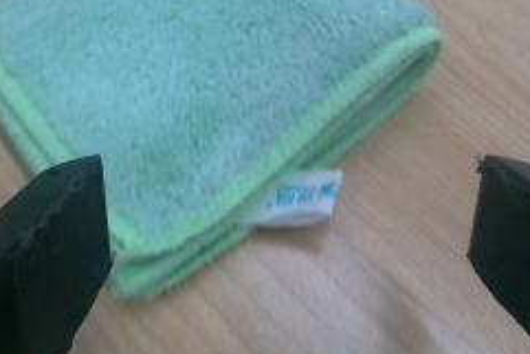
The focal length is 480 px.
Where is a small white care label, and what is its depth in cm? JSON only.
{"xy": [295, 205], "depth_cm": 13.6}
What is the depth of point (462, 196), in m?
0.145
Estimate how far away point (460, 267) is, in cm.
13.4
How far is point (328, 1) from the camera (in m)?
0.151
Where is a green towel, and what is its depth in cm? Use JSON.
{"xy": [192, 49], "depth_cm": 15.3}
